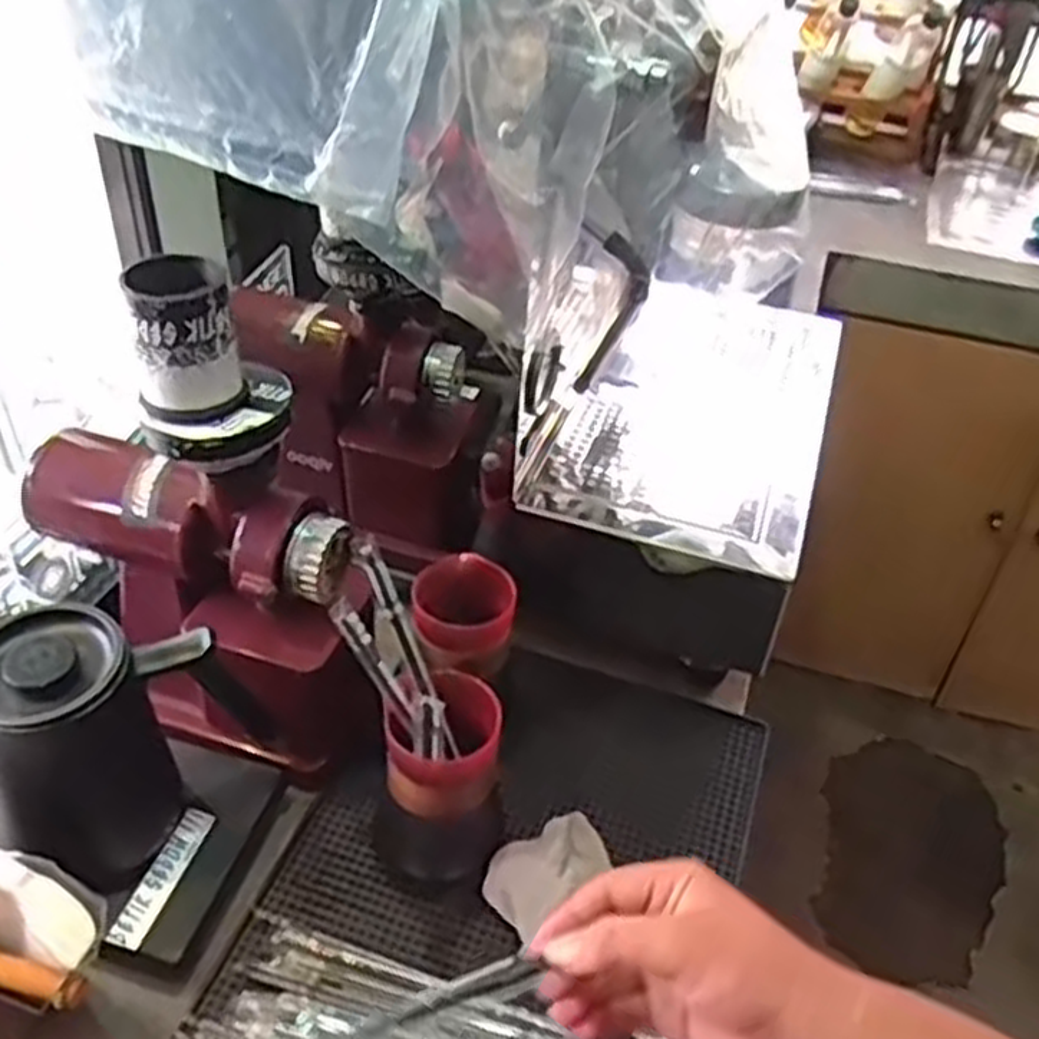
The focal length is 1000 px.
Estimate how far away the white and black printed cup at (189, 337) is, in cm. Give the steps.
Endpoints: (166, 255), (196, 419)
True size ~ 9.5 cm
Size in the image = sqrt((196 - 166)**2 + (419 - 255)**2) = 167 px
Depth = focal length * true size / size in the image = 1000 * 9.5 / 167 = 56.9 cm
